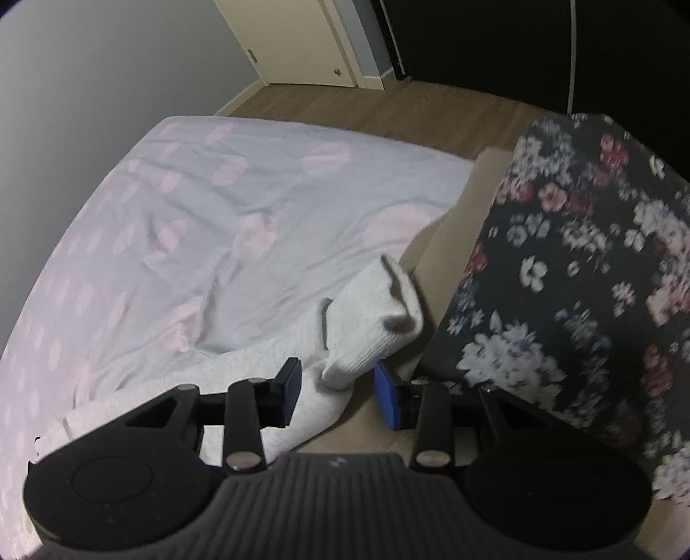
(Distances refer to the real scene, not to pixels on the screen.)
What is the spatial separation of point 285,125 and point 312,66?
1.256 metres

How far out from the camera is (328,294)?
288 mm

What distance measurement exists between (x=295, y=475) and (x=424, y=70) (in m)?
1.519

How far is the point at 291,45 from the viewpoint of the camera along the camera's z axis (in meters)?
1.277

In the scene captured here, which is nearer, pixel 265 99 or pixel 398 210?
pixel 398 210

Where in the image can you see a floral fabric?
(582, 280)

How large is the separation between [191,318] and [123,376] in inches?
5.29

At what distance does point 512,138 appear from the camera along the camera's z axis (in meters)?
0.924

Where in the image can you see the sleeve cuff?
(380,310)

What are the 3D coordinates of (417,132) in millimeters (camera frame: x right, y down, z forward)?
(286, -580, 1068)

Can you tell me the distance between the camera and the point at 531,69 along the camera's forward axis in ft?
2.647

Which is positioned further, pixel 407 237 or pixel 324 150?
pixel 324 150

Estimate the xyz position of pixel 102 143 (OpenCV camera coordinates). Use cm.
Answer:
(-108.9, -66.3, 105.2)

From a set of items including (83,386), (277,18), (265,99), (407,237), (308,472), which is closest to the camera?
(308,472)

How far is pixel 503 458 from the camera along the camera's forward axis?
4.9 cm

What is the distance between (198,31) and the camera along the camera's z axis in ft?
3.629

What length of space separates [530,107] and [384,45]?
67.6 cm

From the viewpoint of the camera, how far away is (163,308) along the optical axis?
13.96 inches

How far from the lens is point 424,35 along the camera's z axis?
95.8 centimetres
